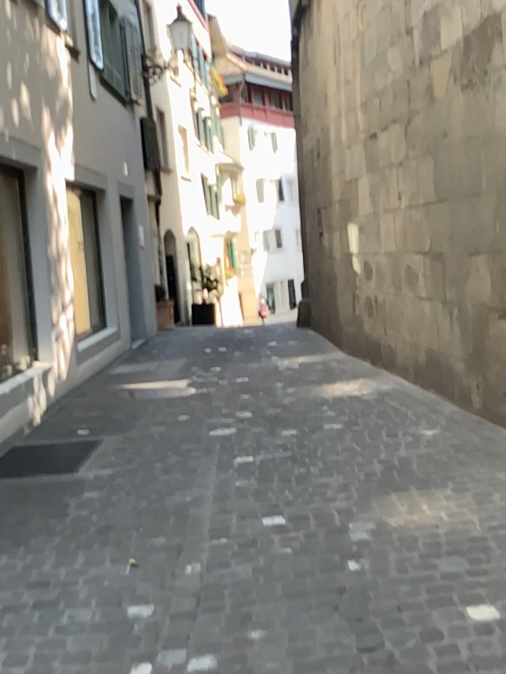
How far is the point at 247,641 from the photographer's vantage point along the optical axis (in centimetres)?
314

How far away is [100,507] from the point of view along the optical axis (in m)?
4.82

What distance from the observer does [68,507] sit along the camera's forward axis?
4856mm

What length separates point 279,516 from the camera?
4.45 meters

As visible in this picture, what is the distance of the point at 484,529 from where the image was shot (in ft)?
13.0

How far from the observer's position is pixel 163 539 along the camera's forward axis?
4.26 meters

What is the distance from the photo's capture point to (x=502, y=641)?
2.96 meters

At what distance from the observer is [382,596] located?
11.1 ft
